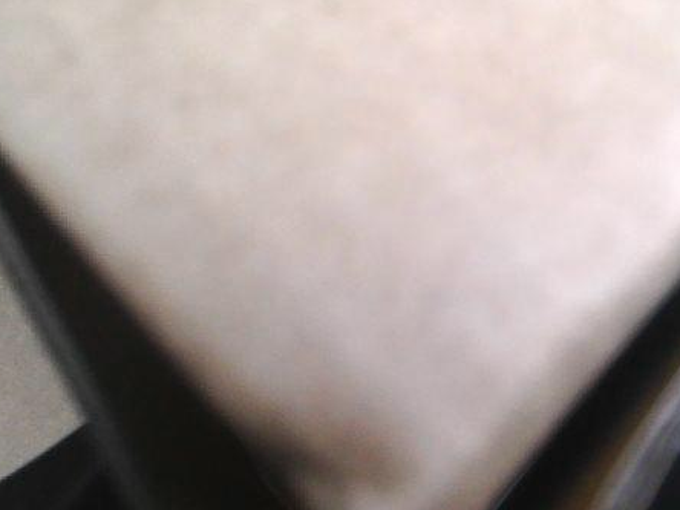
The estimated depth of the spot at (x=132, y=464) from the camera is 0.099 m.
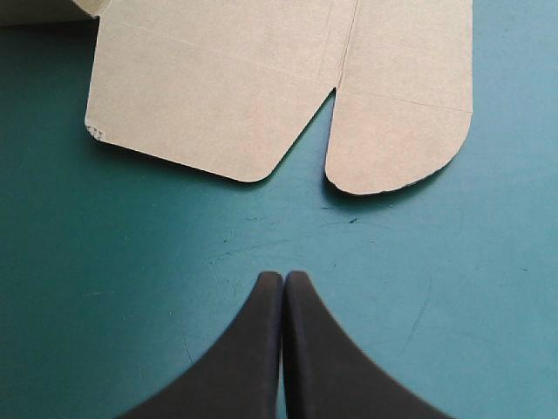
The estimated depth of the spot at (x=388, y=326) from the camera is 0.239 m.
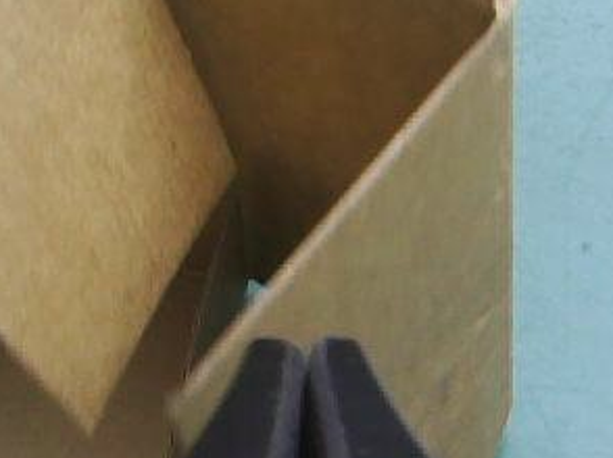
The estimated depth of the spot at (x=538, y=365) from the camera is 0.364 m.
